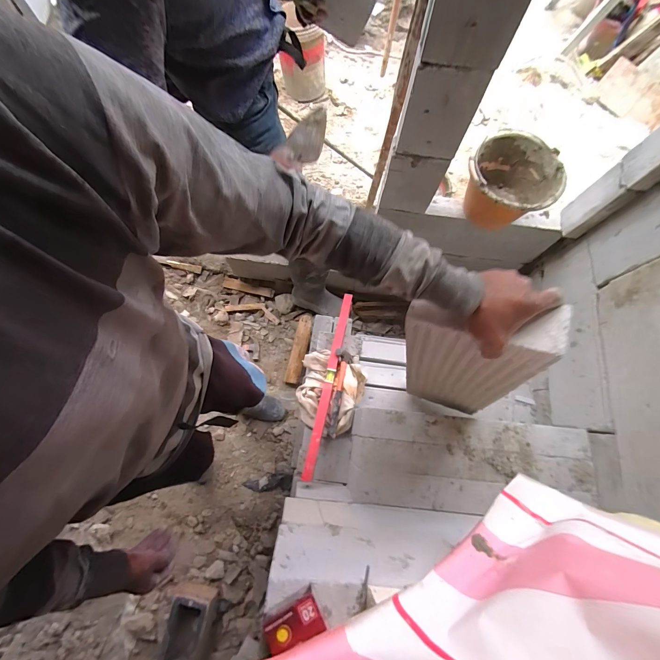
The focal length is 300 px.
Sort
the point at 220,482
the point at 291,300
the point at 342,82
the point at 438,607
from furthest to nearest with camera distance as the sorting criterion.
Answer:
the point at 342,82 > the point at 291,300 > the point at 220,482 > the point at 438,607

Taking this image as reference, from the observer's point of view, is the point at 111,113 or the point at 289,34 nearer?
the point at 111,113

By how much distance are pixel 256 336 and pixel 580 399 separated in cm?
123.0

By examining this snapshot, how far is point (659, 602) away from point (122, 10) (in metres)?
0.827

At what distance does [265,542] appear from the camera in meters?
1.204

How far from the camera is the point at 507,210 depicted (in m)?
0.870

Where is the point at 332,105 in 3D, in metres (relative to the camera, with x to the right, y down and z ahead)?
(0.019, -1.507, 2.035)

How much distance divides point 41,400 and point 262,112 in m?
0.870

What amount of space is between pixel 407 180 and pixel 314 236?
60.4cm

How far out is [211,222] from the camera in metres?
0.253

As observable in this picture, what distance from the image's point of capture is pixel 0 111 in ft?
0.423

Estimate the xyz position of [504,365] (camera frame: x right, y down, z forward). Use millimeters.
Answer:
(262, 54, 453)

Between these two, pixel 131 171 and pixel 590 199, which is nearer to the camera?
pixel 131 171

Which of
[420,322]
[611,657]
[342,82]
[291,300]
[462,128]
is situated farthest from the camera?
[342,82]

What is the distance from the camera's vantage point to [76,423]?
0.194m

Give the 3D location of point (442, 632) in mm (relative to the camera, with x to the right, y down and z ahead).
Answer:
(93, 251, 249)

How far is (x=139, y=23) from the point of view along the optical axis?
446mm

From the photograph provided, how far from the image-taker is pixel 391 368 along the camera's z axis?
1.031m

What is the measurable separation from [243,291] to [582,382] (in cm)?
137.4

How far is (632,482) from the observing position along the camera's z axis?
66.0 cm

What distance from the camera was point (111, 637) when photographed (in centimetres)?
111.4

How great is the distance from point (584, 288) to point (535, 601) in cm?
91.8

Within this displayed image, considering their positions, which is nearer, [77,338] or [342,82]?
[77,338]
